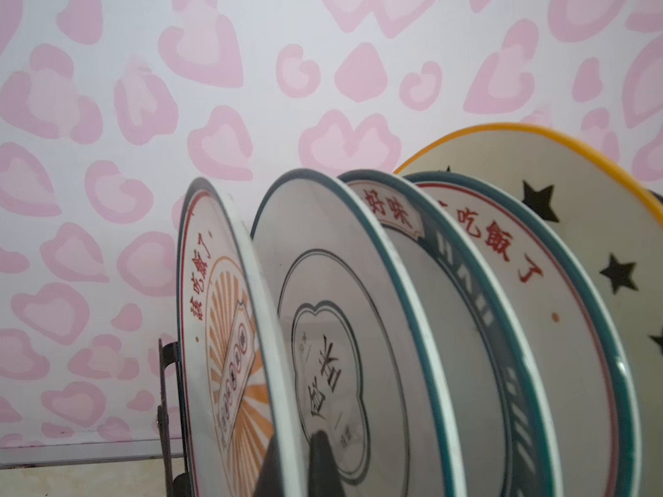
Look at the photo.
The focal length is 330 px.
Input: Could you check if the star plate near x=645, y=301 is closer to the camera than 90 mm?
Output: No.
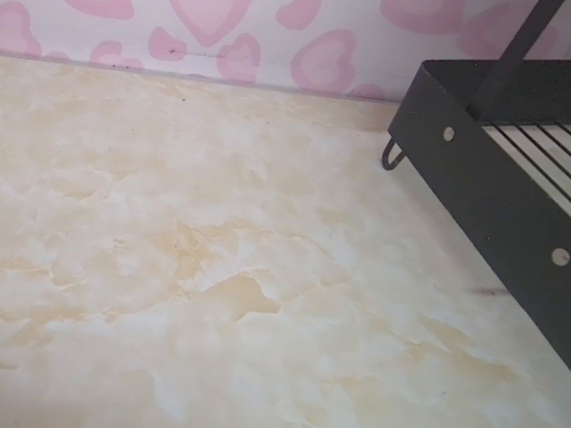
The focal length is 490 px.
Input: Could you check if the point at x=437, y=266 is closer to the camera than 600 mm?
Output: Yes.
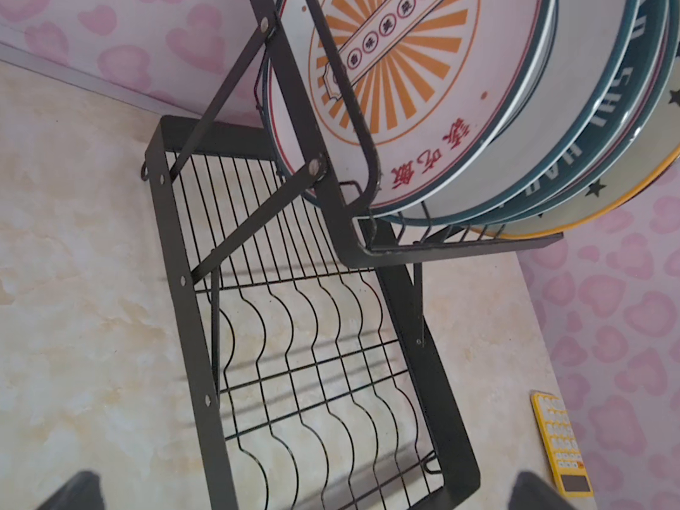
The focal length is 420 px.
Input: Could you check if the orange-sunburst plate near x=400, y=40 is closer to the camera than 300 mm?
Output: Yes.
